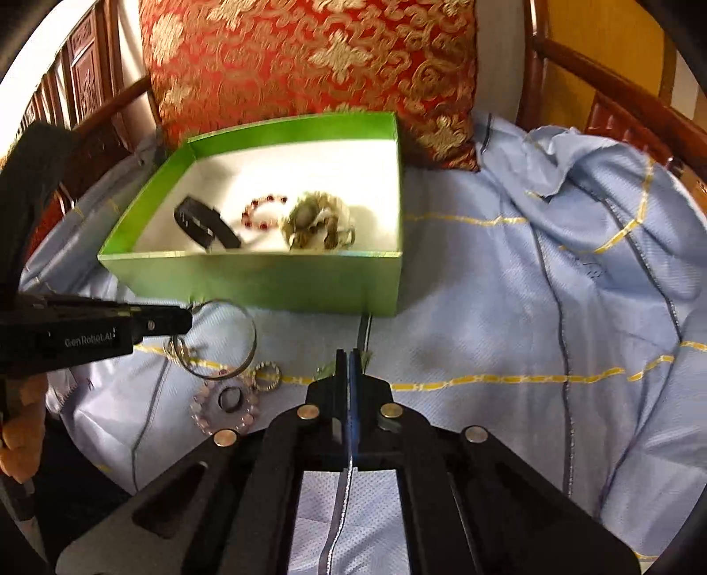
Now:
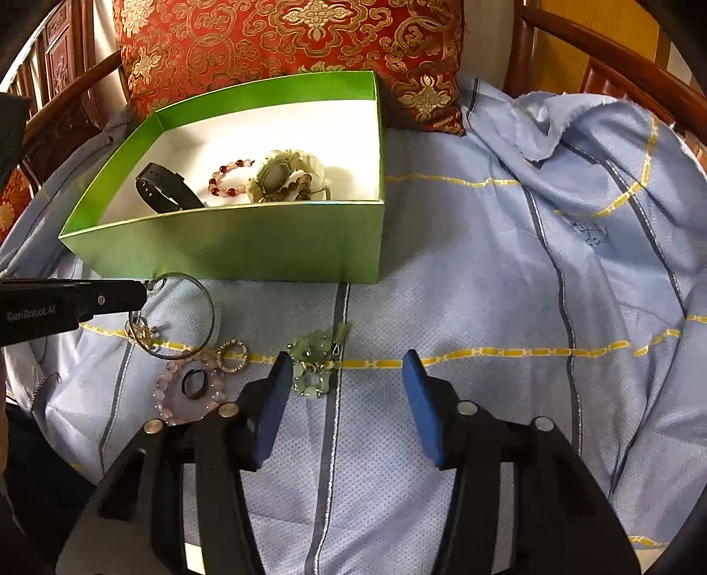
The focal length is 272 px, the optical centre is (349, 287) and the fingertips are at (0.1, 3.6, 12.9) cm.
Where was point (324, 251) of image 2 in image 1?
[348, 290]
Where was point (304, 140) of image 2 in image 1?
[331, 177]
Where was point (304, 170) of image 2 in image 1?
[331, 210]
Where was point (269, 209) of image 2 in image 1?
[302, 257]
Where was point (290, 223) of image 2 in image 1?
[321, 268]
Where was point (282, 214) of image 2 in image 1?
[313, 261]
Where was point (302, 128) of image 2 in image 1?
[329, 168]
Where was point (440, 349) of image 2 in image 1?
[448, 375]
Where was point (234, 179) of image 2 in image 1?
[266, 214]
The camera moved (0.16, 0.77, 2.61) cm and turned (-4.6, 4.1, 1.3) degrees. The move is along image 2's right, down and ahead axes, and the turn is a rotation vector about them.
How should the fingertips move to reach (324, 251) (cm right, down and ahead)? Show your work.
In image 1: (348, 290)
Lens distortion: small
Without the rotation = (348, 290) rotated by (4.6, -4.1, -1.3) degrees = (328, 268)
Shift in y = 268 - 251 = 17 px
Pixels from centre = 268 - 287 = -19 px
Depth = (focal length · move down - pixels from centre · move ahead) / shift = (272 · 0.77 - (-19) · 2.61) / 17 = (209.44 - (-49.59)) / 17 = 259.03 / 17 = 15.2 cm
Right of the camera = (x - centre x) · depth / focal length = (324 - 349) · 15.2 / 272 = -1.4 cm
Down from the camera = (y - centre y) · depth / focal length = (251 - 287) · 15.2 / 272 = -2.0 cm
From the fingertips = (right, down, depth) - fingertips = (-1.4, -2.0, 15.2) - (0.1, 3.6, 12.9) = (-1.5, -5.6, 2.3) cm
Between the fingers? no
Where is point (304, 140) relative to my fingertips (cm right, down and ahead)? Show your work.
In image 1: (331, 177)
Lens distortion: too large to triangulate
Estimated depth ≈ 25.8 cm
Right of the camera ≈ -4.8 cm
Down from the camera ≈ -15.8 cm
From the fingertips = (right, down, depth) - fingertips = (-4.8, -15.8, 25.8) - (0.1, 3.6, 12.9) = (-4.9, -19.4, 12.9) cm
Between the fingers? no
